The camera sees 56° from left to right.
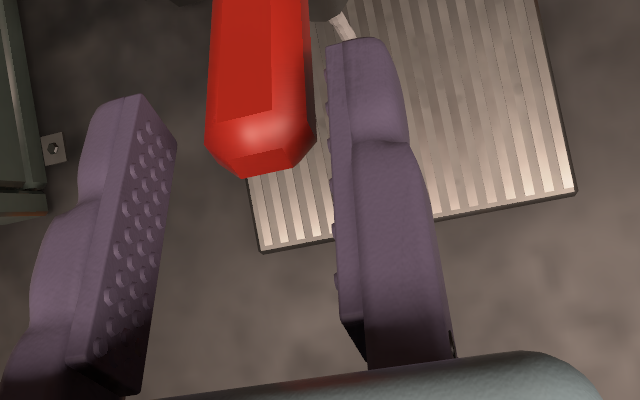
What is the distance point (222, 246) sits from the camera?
46.0 cm

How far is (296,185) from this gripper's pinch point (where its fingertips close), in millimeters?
311

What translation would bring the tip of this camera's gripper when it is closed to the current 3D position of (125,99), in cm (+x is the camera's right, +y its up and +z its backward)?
(-4.0, -0.4, -0.1)

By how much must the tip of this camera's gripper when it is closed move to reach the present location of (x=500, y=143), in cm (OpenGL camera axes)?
(11.6, 1.3, -27.9)

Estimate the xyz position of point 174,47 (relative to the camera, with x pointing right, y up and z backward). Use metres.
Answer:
(-0.113, 0.119, -0.470)

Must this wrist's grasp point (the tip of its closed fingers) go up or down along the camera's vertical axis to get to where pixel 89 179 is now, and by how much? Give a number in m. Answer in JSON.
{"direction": "down", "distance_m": 0.020}

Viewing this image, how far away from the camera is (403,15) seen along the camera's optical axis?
0.412m

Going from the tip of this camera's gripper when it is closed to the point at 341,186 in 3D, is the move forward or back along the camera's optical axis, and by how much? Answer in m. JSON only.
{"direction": "back", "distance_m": 0.026}

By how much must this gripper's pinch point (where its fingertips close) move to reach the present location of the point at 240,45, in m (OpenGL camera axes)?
(-0.018, 0.006, 0.001)

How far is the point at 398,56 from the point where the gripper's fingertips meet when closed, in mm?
309

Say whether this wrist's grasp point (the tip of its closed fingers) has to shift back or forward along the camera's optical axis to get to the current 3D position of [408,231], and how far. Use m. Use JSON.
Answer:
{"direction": "back", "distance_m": 0.035}

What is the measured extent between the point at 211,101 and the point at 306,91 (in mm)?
18

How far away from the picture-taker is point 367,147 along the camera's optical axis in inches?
3.64

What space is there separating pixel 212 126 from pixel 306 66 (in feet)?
0.074

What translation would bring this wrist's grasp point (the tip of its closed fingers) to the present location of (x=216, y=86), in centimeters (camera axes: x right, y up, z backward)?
(-2.2, -0.2, 0.3)

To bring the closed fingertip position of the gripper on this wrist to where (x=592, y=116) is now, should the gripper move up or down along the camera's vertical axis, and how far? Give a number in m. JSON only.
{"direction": "up", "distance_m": 0.032}

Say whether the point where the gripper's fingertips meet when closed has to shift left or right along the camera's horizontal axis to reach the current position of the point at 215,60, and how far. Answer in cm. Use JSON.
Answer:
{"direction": "left", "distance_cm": 2.3}

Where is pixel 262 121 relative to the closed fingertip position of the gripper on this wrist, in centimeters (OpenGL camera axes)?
(-1.2, -1.0, 1.1)

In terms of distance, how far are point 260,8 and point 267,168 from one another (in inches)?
1.31

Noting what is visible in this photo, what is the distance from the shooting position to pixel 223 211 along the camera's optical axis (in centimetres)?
46.0
